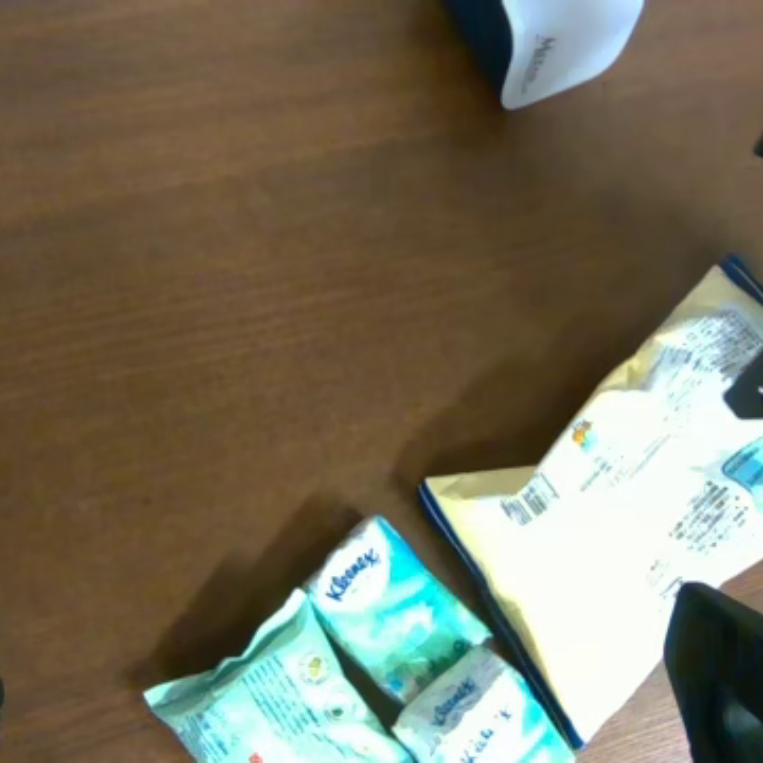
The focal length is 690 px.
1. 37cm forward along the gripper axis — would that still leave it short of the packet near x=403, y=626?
no
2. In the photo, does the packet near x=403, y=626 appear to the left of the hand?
no
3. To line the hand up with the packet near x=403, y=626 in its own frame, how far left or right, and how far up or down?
3.1cm right, 15.6cm down
